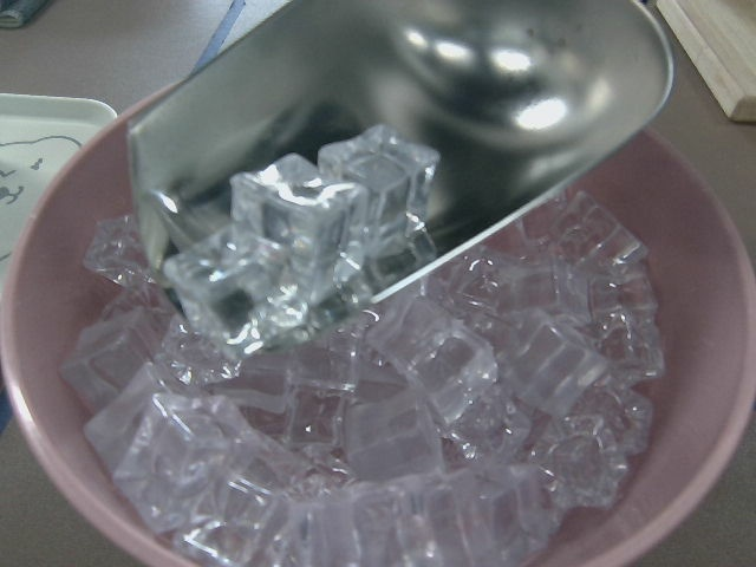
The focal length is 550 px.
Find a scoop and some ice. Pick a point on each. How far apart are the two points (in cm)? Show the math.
Scoop: pixel (526, 91), depth: about 15.3 cm
Ice: pixel (392, 440), depth: about 16.3 cm
Offset in the image plane: about 10.6 cm
Depth offset = 16.3 - 15.3 = 1.0 cm
Distance = sqrt(offset in the image plane^2 + depth offset^2) = sqrt(10.6^2 + 1.0^2) = 10.6 cm
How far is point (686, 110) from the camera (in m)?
0.362
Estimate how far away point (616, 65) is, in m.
0.147
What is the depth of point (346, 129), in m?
0.138
